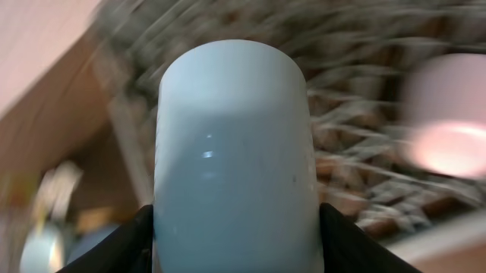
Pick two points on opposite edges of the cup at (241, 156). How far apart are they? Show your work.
Physical size ≈ 5.8 cm
Edge pixels: (155, 156), (313, 156)
Size in the image = 313 − 155 = 158 px
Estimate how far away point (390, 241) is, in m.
0.260
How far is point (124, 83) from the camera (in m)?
0.358
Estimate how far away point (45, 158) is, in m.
0.550
